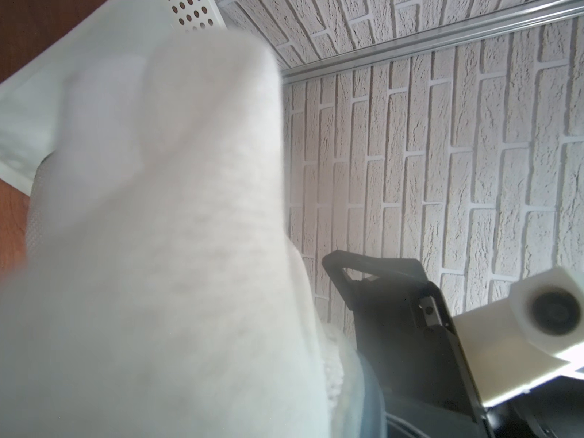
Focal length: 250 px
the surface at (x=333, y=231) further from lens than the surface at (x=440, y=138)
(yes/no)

yes

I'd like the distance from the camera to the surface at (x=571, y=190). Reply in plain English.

From the lens, the surface at (x=571, y=190) is about 50.4 cm away.

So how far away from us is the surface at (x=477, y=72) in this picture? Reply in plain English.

The range from the camera to the surface at (x=477, y=72) is 56.7 cm.

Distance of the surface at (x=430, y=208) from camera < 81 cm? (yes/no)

yes

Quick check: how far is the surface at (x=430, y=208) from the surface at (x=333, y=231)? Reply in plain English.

A straight line from the surface at (x=430, y=208) to the surface at (x=333, y=231) would be 24.3 cm long.

